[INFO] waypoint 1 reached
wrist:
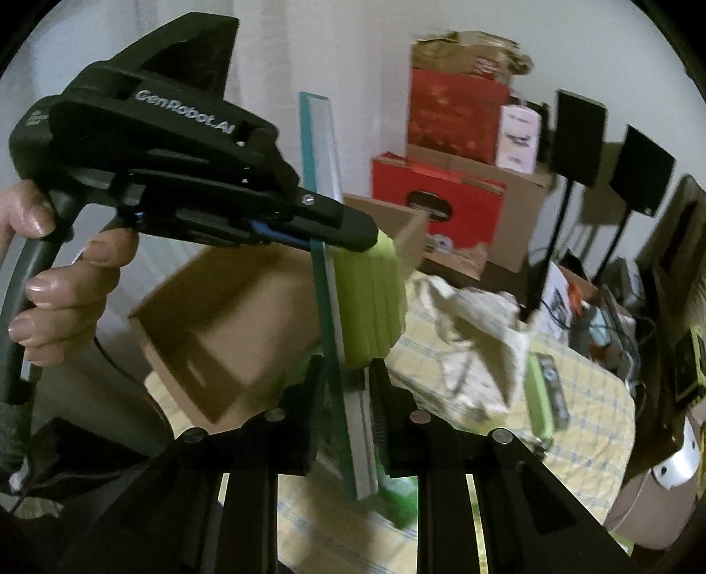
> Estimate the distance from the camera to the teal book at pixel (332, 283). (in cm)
Approx. 12.6 centimeters
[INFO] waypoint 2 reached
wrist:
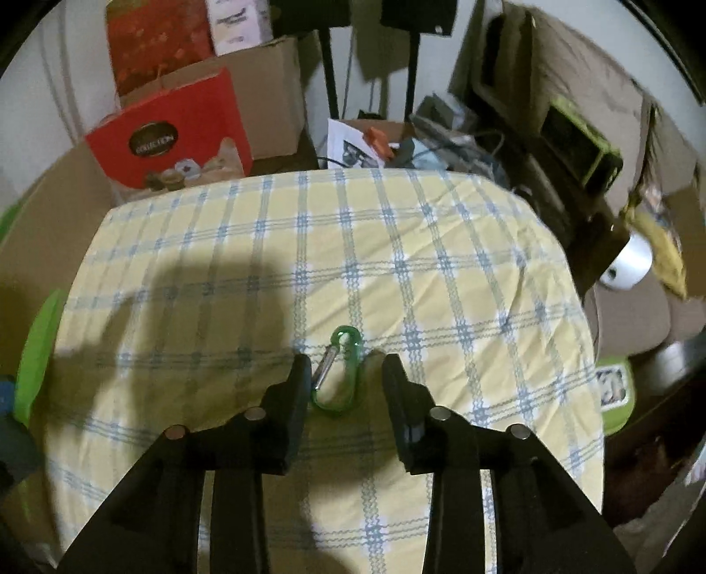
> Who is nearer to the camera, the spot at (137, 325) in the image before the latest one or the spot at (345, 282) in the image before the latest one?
The spot at (345, 282) in the image before the latest one
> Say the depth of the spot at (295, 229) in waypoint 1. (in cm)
Approx. 12.1 centimeters
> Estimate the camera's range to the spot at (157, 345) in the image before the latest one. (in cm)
Approx. 30.8 centimeters
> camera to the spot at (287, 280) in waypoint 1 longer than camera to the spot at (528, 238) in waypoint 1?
No
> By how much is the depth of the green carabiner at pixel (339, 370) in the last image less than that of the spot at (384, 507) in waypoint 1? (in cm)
6.4 centimeters
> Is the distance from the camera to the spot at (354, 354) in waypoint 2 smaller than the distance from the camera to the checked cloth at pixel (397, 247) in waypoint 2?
Yes
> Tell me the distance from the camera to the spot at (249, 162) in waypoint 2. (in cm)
Approx. 49.6 centimeters
